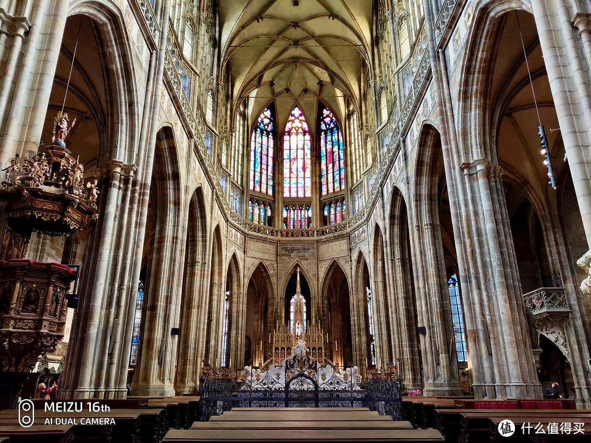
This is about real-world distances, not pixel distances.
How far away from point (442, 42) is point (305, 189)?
19.9 meters

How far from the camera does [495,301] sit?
402 inches

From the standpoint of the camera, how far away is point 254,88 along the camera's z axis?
99.9 feet

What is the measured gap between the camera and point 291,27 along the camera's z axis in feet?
90.2

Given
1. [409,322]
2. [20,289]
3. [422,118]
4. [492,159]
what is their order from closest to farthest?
1. [20,289]
2. [492,159]
3. [422,118]
4. [409,322]

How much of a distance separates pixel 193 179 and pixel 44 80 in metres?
11.5

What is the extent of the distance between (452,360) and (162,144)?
1220 cm

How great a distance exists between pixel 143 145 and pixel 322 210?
68.1 feet

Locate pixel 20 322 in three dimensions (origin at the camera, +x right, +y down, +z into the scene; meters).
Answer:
(-3.73, 1.38, 5.89)

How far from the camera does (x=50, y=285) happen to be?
6.26 meters

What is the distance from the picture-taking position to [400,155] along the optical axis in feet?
59.7

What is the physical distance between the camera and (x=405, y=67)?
60.2 ft

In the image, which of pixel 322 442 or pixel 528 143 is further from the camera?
pixel 528 143

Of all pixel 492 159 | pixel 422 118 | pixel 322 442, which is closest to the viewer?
pixel 322 442

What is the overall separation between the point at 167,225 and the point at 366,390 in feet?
29.1

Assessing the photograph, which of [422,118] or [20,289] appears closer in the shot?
[20,289]

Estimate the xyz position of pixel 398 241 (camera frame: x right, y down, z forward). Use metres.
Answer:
(4.67, 0.91, 19.75)

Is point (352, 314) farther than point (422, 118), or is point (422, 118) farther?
point (352, 314)

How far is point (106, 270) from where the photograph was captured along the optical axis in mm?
10250

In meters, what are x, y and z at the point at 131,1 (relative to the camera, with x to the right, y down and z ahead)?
(-4.33, -5.82, 11.47)

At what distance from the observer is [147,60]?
12.8 metres

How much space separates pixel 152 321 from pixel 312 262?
16.2 meters

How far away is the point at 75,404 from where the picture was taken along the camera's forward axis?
737 centimetres
